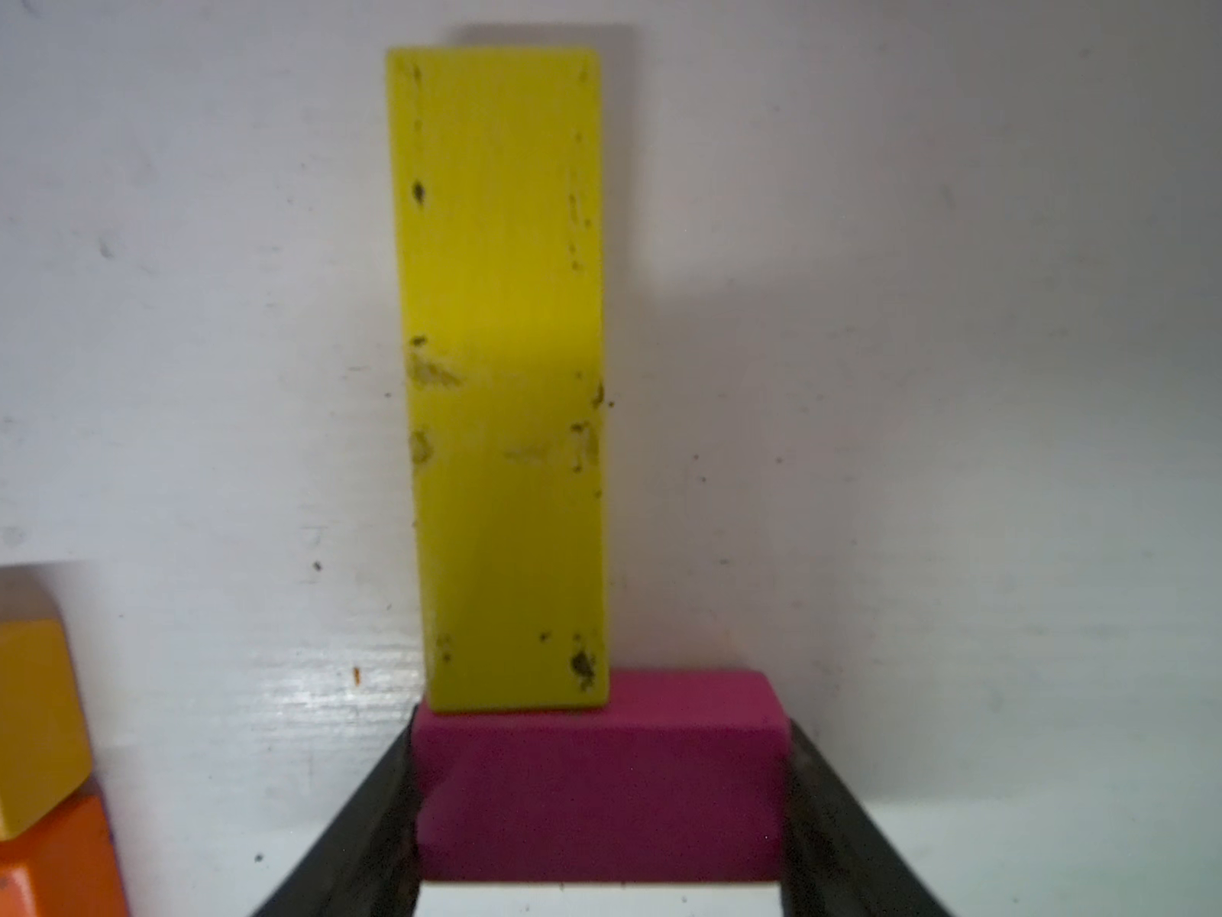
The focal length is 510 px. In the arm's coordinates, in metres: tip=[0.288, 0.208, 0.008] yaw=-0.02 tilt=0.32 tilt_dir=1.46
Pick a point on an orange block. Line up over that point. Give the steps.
Orange block: pixel (47, 873)
Spot straight below the gripper: (589, 748)
Error right in the picture ≈ -0.090 m
Error up in the picture ≈ -0.014 m
Picture right, in the arm's axes = (cos(yaw), sin(yaw)) = (cos(-0.02), sin(-0.02)) = (1.000, -0.020)
Picture up, in the arm's axes = (-sin(yaw), cos(yaw)) = (0.020, 1.000)
Move = error right × picture right + error up × picture up = -0.090 × (1.000, -0.020) + (-0.014) × (0.020, 1.000) = (-0.090, -0.012) m
New position = tip + move = (0.288, 0.208) + (-0.090, -0.012) = (0.198, 0.196) m
Length of the move = √((-0.090)² + (-0.012)²) = 0.091 m
Lined up before the move (within 0.02 m)? 0.091 ≥ 0.02, so no
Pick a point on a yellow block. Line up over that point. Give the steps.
Yellow block: pixel (495, 112)
Spot straight below the gripper: (589, 748)
Error right in the picture ≈ -0.013 m
Error up in the picture ≈ 0.095 m
Picture right, in the arm's axes = (cos(yaw), sin(yaw)) = (cos(-0.02), sin(-0.02)) = (1.000, -0.020)
Picture up, in the arm's axes = (-sin(yaw), cos(yaw)) = (0.020, 1.000)
Move = error right × picture right + error up × picture up = -0.013 × (1.000, -0.020) + 0.095 × (0.020, 1.000) = (-0.011, 0.095) m
New position = tip + move = (0.288, 0.208) + (-0.011, 0.095) = (0.277, 0.303) m
Length of the move = √((-0.011)² + 0.095²) = 0.096 m
Lined up before the move (within 0.02 m)? 0.096 ≥ 0.02, so no
